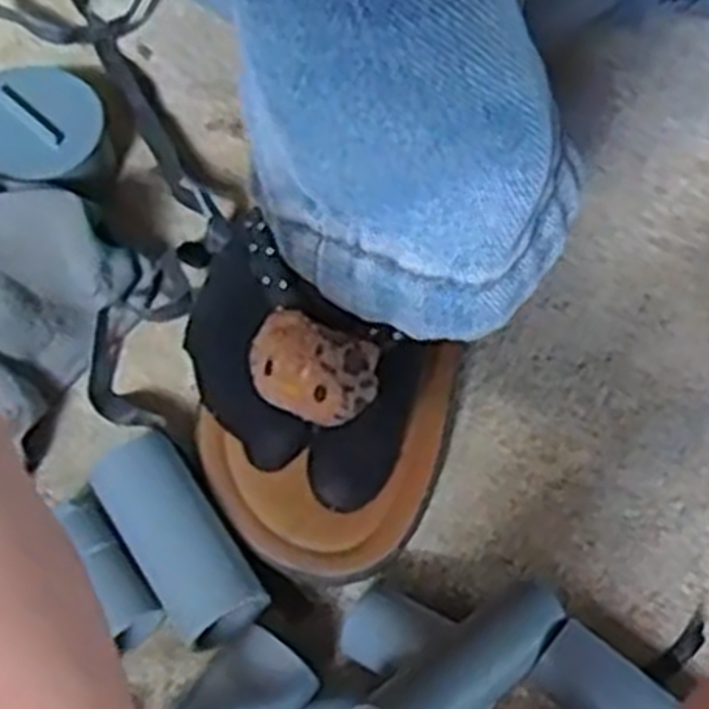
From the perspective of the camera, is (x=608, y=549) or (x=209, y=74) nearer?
(x=608, y=549)

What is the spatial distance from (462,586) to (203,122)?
9.95 inches

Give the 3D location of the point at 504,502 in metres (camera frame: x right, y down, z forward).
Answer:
(0.059, 0.059, 0.425)

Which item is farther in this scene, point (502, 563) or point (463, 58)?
point (502, 563)

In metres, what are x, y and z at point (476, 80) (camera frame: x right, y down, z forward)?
(0.020, -0.046, 0.183)

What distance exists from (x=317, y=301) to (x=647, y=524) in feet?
0.516

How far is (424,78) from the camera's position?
180mm

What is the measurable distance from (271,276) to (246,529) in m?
0.097

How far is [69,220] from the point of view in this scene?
1.392 ft

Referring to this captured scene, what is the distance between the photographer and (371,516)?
403mm

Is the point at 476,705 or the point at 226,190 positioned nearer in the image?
the point at 476,705

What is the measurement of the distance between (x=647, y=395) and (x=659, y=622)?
0.325ft

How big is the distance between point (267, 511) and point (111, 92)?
0.223m

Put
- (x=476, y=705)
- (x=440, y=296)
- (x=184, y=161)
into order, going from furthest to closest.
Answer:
(x=184, y=161), (x=476, y=705), (x=440, y=296)

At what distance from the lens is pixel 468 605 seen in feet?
1.323

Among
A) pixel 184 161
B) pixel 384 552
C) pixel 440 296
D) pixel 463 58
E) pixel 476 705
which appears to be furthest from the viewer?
pixel 184 161

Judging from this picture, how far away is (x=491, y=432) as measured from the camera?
0.440m

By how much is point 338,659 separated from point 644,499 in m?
0.138

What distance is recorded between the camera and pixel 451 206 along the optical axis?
0.216m

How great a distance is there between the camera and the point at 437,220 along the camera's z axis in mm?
220

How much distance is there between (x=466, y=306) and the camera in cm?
22.7

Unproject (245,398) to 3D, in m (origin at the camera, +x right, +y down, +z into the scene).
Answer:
(-0.041, 0.017, 0.410)

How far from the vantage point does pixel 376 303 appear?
0.239 m
